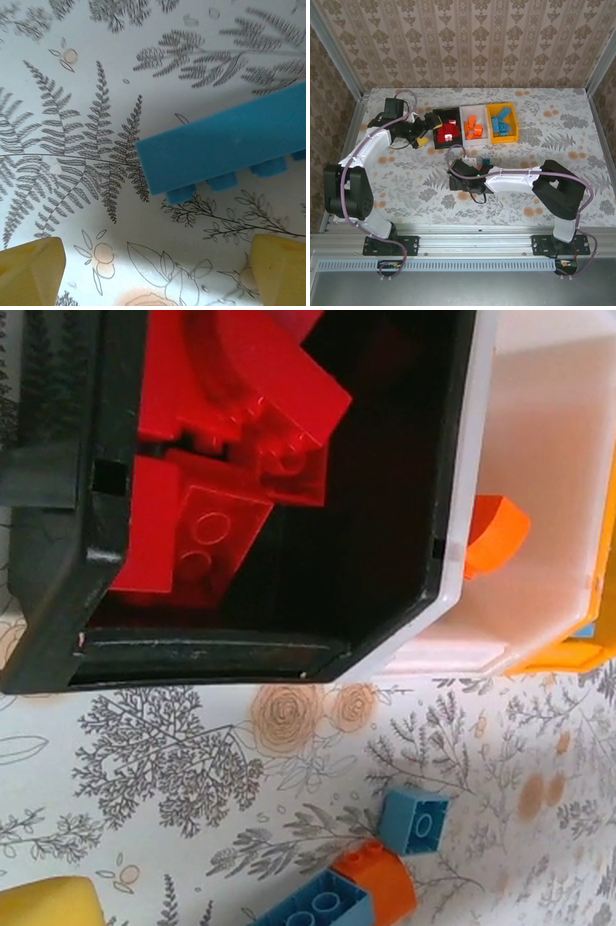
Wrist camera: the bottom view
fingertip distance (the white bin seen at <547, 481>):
0.264 m
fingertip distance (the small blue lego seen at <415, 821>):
0.242 m
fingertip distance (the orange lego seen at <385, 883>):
0.234 m
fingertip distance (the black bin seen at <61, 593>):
0.098 m
